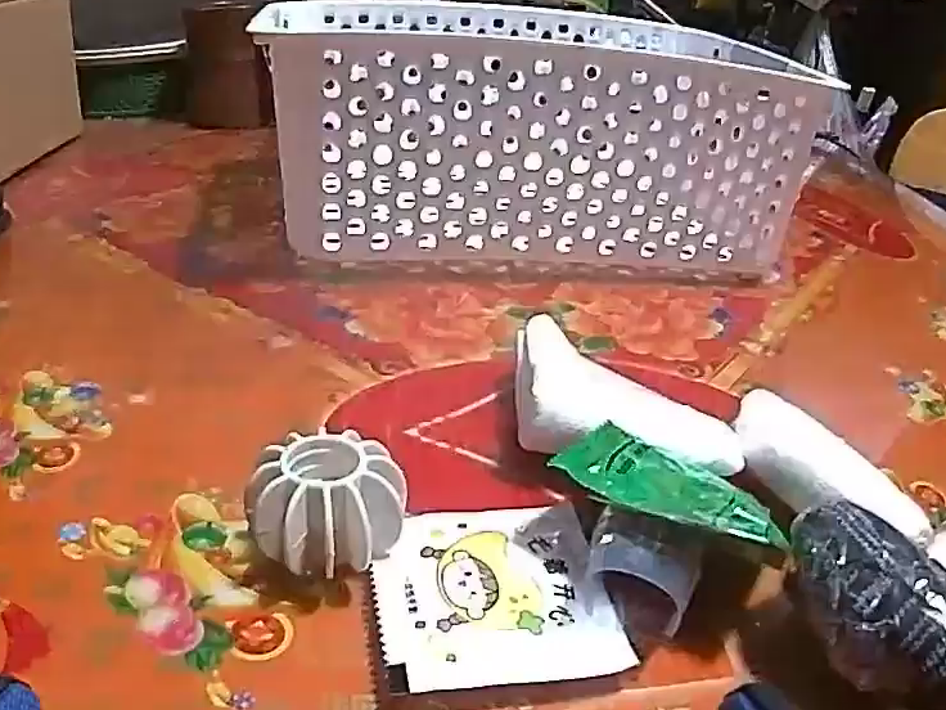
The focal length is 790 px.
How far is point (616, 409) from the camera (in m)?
0.252
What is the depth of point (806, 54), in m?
0.889
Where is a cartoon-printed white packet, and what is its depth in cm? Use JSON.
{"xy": [499, 601], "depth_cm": 20.6}
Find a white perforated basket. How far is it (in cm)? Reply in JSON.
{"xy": [527, 147], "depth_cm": 33.6}
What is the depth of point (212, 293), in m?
0.367
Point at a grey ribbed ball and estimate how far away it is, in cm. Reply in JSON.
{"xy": [318, 502], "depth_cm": 20.6}
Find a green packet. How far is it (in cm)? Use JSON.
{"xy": [656, 479], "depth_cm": 21.5}
